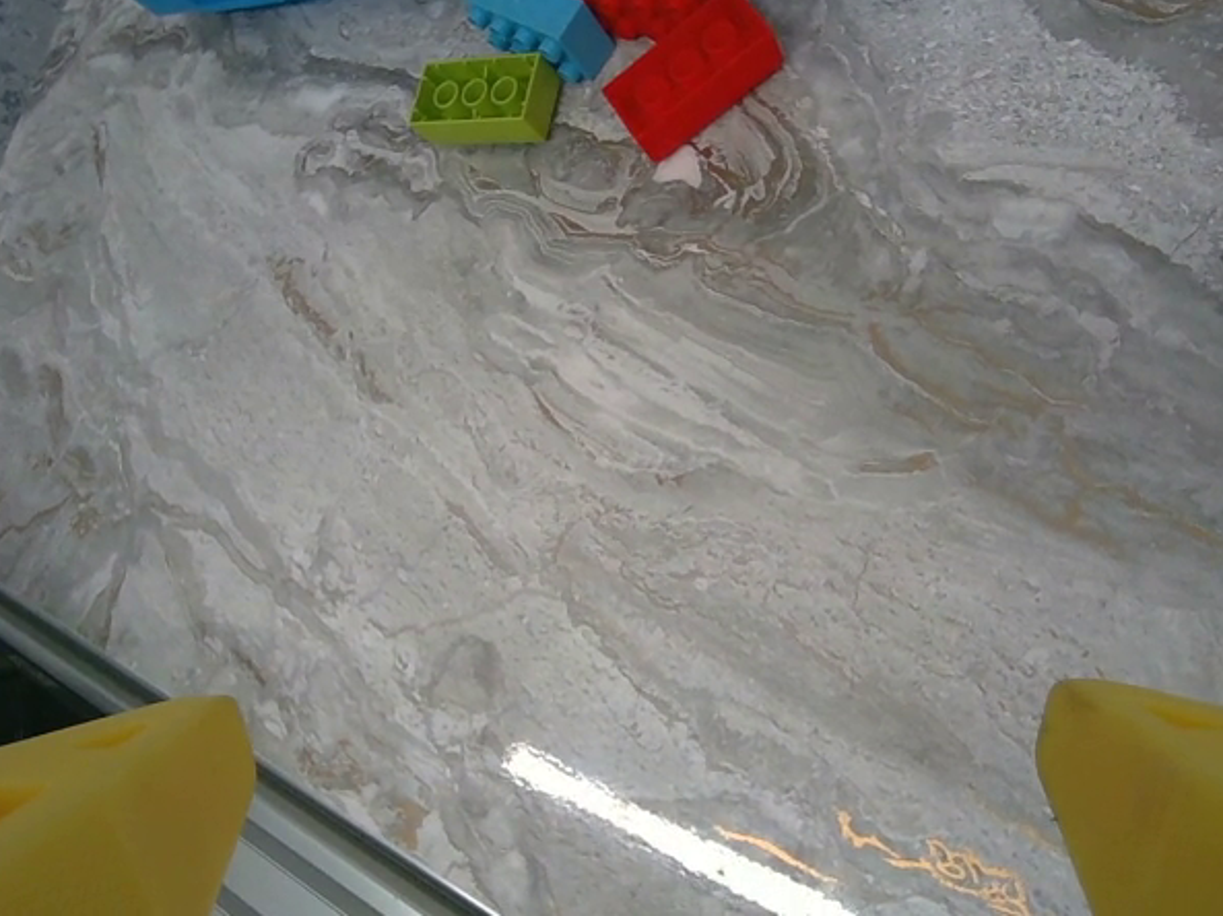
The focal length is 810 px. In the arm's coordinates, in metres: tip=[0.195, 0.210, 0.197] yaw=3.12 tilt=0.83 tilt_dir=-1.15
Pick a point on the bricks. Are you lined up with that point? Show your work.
Bricks: pixel (696, 69)
Spot straight below the gripper: (892, 681)
Offset right in the picture ≈ -0.044 m
Offset up in the picture ≈ 0.224 m
Picture right, in the arm's axes = (cos(yaw), sin(yaw)) = (cos(3.12), sin(3.12)) = (-1.000, 0.022)
Picture up, in the arm's axes = (-sin(yaw), cos(yaw)) = (-0.022, -1.000)
Move = offset right * picture right + offset up * picture up = -0.044 * (-1.000, 0.022) + 0.224 * (-0.022, -1.000) = (0.039, -0.225) m
Target = tip + move = (0.195, 0.210) + (0.039, -0.225) = (0.234, -0.015) m
Distance to move = sqrt(0.039^2 + (-0.225)^2) = 0.228 m
Lined up (within 0.02 m)? 0.228 >= 0.02, so no
